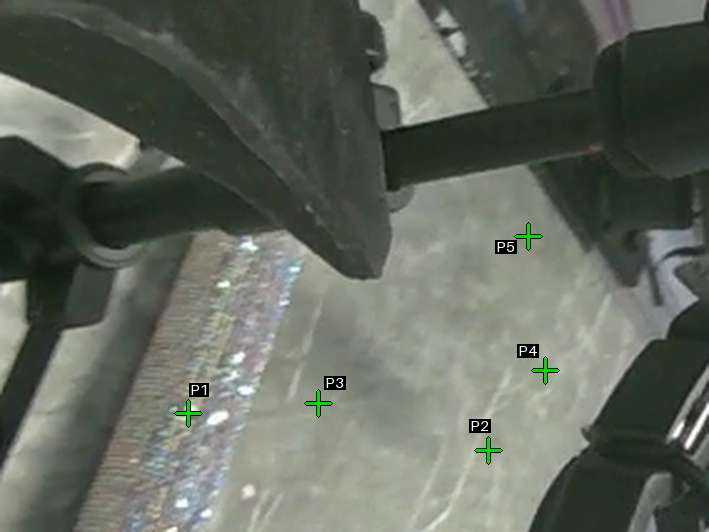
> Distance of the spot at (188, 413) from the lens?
The camera's distance to the spot at (188, 413) comes out to 37.5 cm.
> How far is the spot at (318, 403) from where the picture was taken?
The spot at (318, 403) is at a depth of 49.2 cm.
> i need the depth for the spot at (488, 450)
From the viewpoint of this photo, the spot at (488, 450) is 63.5 cm away.
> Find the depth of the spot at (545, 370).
Along the camera's viewing axis, the spot at (545, 370) is 70.3 cm out.
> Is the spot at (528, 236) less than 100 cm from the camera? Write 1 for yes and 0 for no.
1
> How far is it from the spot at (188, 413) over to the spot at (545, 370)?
A straight line from the spot at (188, 413) to the spot at (545, 370) would be 37.4 cm long.
